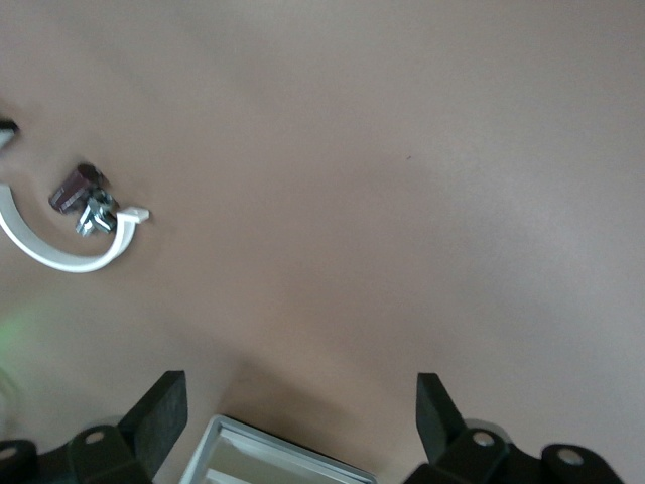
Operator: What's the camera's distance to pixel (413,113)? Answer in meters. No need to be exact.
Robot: 0.39 meters.
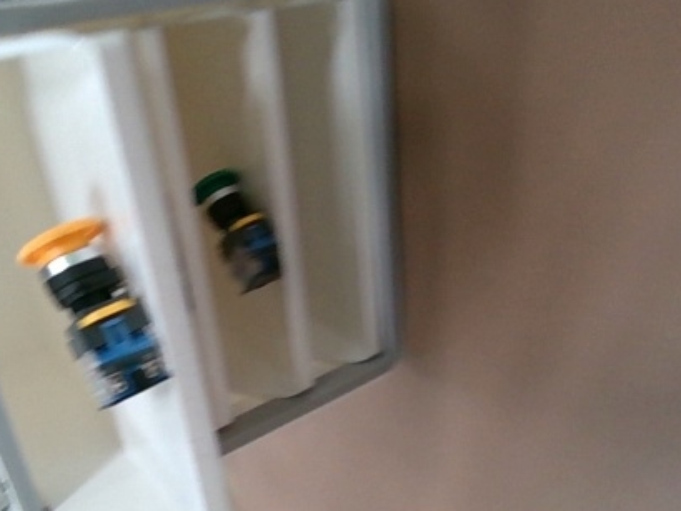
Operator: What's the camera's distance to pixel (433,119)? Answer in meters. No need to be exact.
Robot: 0.41 meters.
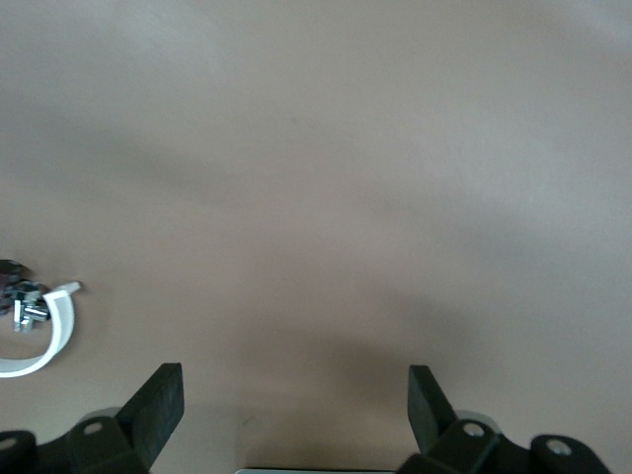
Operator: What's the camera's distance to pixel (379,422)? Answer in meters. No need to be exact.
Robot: 0.51 meters.
